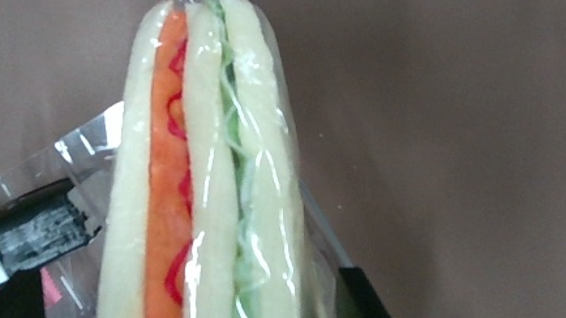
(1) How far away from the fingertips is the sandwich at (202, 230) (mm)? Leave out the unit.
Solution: 28
